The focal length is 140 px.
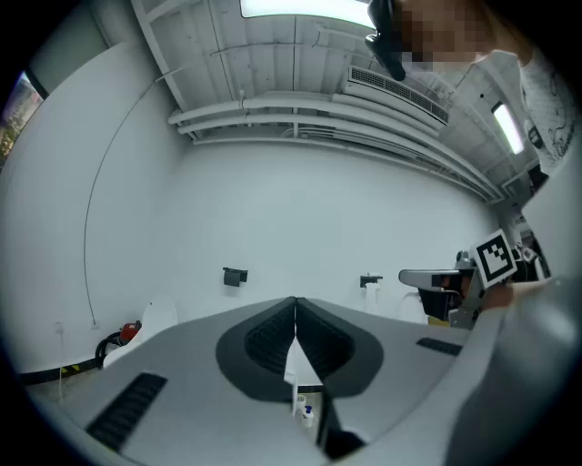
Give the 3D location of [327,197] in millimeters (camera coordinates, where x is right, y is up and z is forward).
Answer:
(347, 321, 1273)

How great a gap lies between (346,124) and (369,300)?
5.304 feet

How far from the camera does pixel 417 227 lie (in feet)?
4.010

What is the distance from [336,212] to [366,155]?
95.8 centimetres

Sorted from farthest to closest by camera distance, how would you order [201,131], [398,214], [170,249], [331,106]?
1. [201,131]
2. [398,214]
3. [170,249]
4. [331,106]

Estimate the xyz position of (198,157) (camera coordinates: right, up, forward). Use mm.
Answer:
(-1155, 916, 1399)

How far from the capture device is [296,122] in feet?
3.841

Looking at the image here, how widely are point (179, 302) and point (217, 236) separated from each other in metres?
0.727

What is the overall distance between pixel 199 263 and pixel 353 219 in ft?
4.769

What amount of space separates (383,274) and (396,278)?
6.65 inches

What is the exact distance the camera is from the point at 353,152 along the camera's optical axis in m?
1.467

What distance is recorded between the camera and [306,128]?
1.321 m

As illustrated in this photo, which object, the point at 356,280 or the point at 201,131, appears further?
the point at 201,131

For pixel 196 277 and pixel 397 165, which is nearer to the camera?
pixel 196 277

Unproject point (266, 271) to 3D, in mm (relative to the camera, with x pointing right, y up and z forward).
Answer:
(-199, -326, 1074)

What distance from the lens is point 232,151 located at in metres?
1.421

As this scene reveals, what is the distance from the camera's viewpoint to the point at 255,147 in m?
1.439

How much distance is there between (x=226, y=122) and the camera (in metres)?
1.146

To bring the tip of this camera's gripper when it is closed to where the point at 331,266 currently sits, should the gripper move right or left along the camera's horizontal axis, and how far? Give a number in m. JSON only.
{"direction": "right", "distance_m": 0.324}

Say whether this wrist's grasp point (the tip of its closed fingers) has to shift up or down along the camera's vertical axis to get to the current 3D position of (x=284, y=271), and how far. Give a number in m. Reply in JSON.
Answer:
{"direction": "down", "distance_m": 0.272}

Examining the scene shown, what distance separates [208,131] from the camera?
1532 mm

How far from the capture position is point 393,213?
4.111 ft

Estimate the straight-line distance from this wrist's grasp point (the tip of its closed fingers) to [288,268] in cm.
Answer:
100.7

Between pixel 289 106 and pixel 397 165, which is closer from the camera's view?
pixel 289 106

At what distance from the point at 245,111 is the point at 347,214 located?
1.477 m

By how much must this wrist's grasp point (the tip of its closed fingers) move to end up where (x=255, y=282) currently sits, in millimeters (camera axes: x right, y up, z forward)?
(-302, -359, 938)

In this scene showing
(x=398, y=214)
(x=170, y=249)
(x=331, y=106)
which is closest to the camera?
(x=331, y=106)
